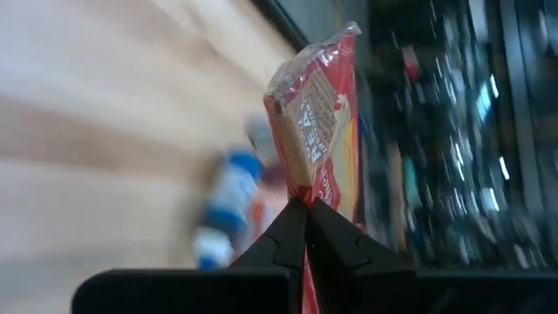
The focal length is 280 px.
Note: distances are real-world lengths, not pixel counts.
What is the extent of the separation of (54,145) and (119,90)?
5.4cm

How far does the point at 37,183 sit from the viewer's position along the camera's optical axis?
14.3 cm

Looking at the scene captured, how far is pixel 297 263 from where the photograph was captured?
60 millimetres

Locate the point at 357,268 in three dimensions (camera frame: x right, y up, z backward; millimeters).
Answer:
(16, -22, -58)

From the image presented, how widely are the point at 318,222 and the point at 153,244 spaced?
16.1 centimetres

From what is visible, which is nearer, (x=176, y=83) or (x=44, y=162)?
(x=44, y=162)

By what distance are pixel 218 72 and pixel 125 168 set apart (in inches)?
5.36

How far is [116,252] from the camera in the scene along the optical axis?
176 mm

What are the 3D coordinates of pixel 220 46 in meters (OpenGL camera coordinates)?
(-0.061, 0.113, -0.282)

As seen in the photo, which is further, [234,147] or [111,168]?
[234,147]

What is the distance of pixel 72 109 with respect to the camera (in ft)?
0.524

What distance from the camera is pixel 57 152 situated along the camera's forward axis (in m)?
0.152

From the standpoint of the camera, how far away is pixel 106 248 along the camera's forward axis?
0.171 meters

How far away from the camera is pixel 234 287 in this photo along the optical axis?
35 mm

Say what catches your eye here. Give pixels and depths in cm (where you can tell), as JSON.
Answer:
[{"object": "blue-and-white bottle", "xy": [228, 198], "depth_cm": 23.2}, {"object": "packet", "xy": [316, 118]}]

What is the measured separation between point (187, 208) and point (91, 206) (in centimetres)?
7.5

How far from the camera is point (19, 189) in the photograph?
0.136m

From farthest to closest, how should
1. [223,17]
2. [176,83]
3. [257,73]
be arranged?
1. [257,73]
2. [223,17]
3. [176,83]
